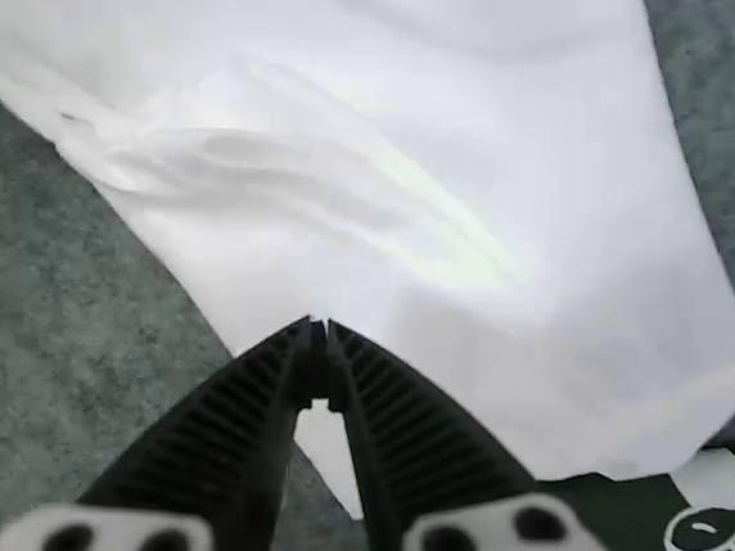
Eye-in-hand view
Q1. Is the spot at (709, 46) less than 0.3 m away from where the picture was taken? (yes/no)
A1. Yes.

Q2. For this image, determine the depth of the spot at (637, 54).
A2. ~0.139 m.

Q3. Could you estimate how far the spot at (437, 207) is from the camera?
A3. ~0.154 m.

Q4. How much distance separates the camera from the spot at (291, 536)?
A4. ~0.231 m.

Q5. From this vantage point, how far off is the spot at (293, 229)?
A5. ~0.160 m.

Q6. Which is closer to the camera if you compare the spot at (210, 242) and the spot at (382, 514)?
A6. The spot at (382, 514).

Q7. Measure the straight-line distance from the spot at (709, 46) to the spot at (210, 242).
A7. ~0.135 m.

